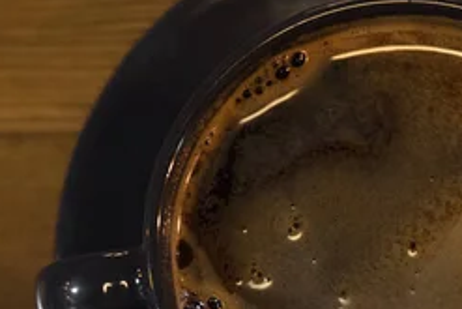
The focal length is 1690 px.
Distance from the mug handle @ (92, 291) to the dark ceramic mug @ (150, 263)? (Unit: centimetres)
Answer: about 1.3 cm
